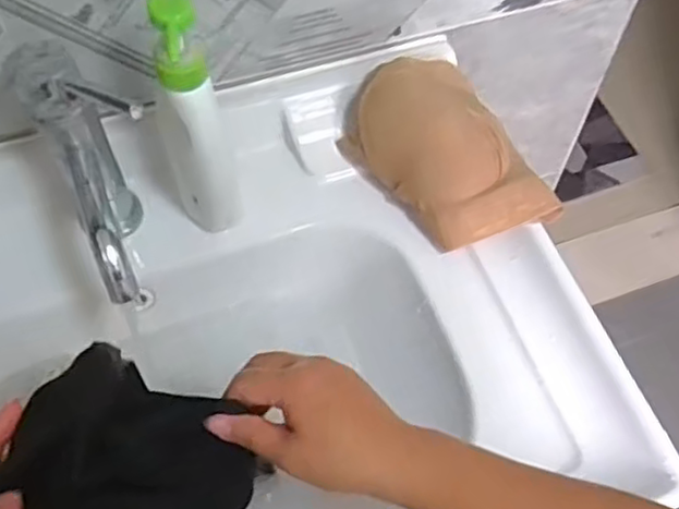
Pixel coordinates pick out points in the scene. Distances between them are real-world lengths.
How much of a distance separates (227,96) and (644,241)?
1.256 metres

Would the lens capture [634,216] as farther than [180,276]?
Yes

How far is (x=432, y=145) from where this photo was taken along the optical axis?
63.7 centimetres

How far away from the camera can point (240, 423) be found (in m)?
0.421

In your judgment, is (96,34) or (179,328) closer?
(96,34)

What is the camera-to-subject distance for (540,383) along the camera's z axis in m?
0.582

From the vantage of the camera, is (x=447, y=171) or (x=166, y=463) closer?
(x=166, y=463)

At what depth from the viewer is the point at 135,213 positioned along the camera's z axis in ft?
2.192

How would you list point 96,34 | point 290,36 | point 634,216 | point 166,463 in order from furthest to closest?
point 634,216, point 290,36, point 96,34, point 166,463

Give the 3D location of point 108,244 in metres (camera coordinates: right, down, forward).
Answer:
(-0.163, -0.004, 0.530)

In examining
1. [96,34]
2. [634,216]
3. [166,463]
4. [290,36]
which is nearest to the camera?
[166,463]

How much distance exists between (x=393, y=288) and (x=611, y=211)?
49.20 inches

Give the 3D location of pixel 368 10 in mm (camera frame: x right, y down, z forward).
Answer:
(29, -215, 678)

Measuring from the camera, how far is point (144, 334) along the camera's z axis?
2.344 ft

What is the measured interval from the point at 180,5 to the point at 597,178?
4.769 feet

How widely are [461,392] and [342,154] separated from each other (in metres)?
0.259

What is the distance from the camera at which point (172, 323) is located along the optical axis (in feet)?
2.348

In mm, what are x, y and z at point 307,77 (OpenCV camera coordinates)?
(-28, -169, 737)

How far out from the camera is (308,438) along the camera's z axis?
40.4 centimetres

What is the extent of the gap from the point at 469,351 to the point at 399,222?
5.62 inches

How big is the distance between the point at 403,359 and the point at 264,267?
16.8 cm

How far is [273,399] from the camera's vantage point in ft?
1.371

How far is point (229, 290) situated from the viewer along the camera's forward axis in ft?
2.343
